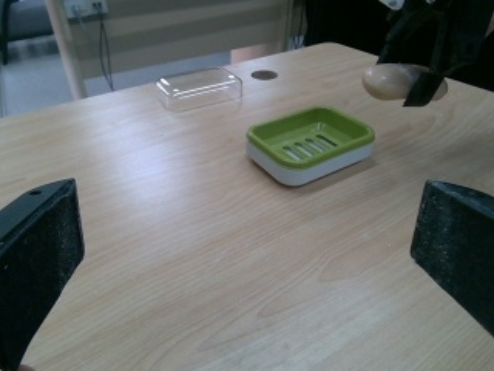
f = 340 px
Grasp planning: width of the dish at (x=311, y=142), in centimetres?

13.6 cm

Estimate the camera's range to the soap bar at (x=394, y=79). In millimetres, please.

347 mm

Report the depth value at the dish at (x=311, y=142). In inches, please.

15.7 in

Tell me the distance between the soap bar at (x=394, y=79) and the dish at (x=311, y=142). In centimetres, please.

10.7 cm

